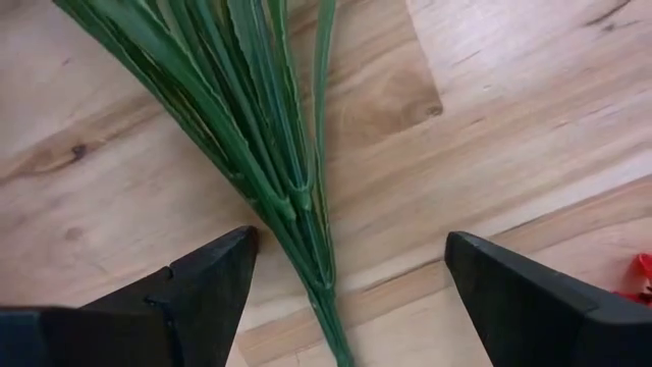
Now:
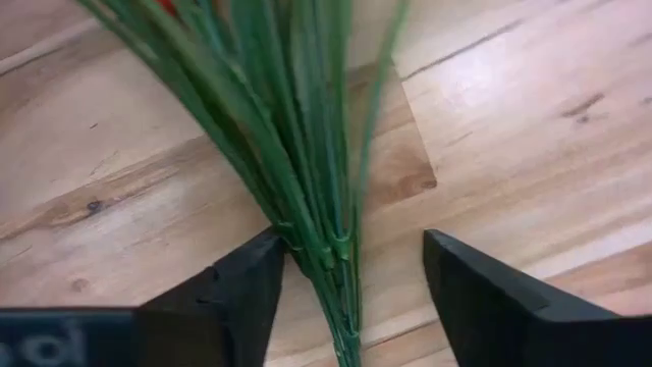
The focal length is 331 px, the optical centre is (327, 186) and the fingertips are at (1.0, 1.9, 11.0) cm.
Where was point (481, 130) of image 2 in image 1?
[492, 47]
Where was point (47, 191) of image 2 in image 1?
[28, 135]
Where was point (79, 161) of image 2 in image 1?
[56, 103]
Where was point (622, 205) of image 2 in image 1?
[645, 126]
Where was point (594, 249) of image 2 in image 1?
[612, 175]
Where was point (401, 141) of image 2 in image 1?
[404, 62]
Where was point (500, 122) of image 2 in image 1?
[513, 36]
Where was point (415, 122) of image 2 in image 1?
[418, 41]
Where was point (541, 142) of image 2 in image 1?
[559, 57]
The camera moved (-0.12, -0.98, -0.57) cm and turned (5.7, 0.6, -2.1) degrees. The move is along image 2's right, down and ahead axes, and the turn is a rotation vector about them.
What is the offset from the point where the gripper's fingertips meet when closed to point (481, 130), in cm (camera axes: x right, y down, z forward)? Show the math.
In image 1: (492, 47)
Lens distortion: small
Without the rotation = (492, 47) rotated by (-5.7, -0.6, 2.1) degrees = (486, 91)
Shift in y = 91 - 130 = -39 px
Pixels from centre = 91 - 186 = -95 px
Depth = (focal length * move down - pixels from centre * move ahead) / shift = (331 * (-0.98) - (-95) * (-0.57)) / (-39) = (-324.38 - 54.15) / (-39) = -378.53 / (-39) = 9.7 cm
Right of the camera = (x - centre x) * depth / focal length = (481 - 327) * 9.7 / 331 = 4.5 cm
Down from the camera = (y - centre y) * depth / focal length = (130 - 186) * 9.7 / 331 = -1.6 cm
Offset = (right, down, depth) - fingertips = (4.5, -1.6, 9.7) - (1.0, 1.9, 11.0) = (3.5, -3.5, -1.3) cm
Would closing now pinch that exact spot? no
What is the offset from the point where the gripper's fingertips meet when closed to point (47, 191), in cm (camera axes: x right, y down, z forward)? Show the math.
In image 1: (28, 135)
Lens distortion: small
Without the rotation = (28, 135) rotated by (-5.7, -0.6, 2.1) degrees = (27, 157)
Shift in y = 157 - 191 = -34 px
Pixels from centre = 157 - 186 = -29 px
Depth = (focal length * move down - pixels from centre * move ahead) / shift = (331 * (-0.98) - (-29) * (-0.57)) / (-34) = (-324.38 - 16.53) / (-34) = -340.91 / (-34) = 10.0 cm
Right of the camera = (x - centre x) * depth / focal length = (47 - 327) * 10.0 / 331 = -8.5 cm
Down from the camera = (y - centre y) * depth / focal length = (191 - 186) * 10.0 / 331 = 0.2 cm
Offset = (right, down, depth) - fingertips = (-8.5, 0.2, 10.0) - (1.0, 1.9, 11.0) = (-9.5, -1.7, -1.0) cm
Would closing now pinch that exact spot? no
